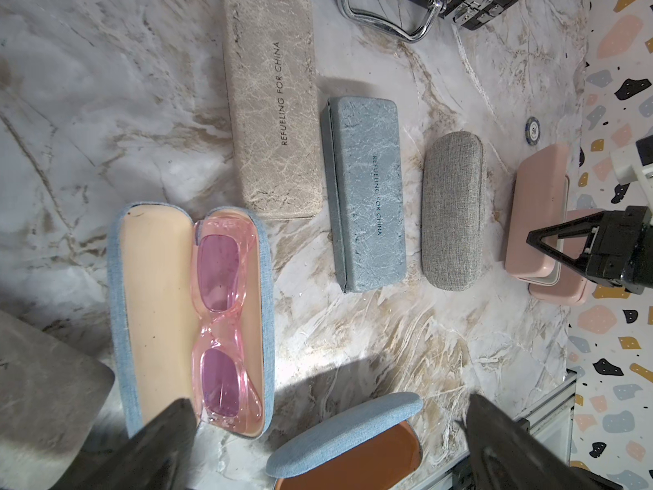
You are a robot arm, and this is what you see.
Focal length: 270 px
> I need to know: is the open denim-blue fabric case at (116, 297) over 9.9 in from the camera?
no
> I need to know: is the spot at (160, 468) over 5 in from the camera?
no
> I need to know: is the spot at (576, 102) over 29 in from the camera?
no
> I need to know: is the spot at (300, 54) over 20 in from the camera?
no
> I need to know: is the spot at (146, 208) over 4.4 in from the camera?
yes
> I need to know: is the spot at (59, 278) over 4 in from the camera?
yes
